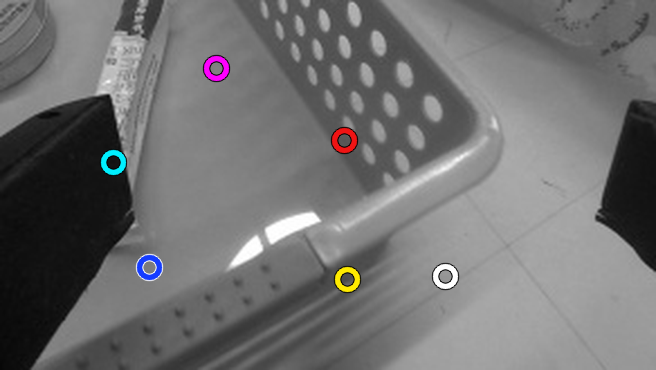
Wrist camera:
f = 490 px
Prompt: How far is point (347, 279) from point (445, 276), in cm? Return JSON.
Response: {"answer_cm": 4.1}

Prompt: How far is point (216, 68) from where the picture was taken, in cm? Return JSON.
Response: {"answer_cm": 23.1}

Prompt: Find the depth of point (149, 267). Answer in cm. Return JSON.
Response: {"answer_cm": 18.4}

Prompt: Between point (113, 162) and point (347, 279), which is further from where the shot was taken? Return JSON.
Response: {"answer": "point (347, 279)"}

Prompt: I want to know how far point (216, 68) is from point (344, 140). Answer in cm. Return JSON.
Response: {"answer_cm": 7.5}

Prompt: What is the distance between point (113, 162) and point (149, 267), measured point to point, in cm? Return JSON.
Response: {"answer_cm": 11.5}

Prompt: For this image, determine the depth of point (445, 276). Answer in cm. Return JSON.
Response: {"answer_cm": 20.0}

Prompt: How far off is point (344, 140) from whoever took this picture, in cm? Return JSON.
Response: {"answer_cm": 20.6}

